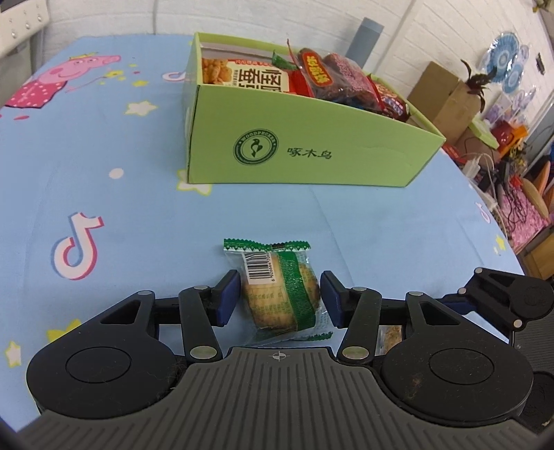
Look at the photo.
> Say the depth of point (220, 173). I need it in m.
0.207 meters
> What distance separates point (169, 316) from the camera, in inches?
3.5 inches
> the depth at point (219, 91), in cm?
14.9 centimeters
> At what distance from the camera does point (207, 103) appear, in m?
0.153 meters
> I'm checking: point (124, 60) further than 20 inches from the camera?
No
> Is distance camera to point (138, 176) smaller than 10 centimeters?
No
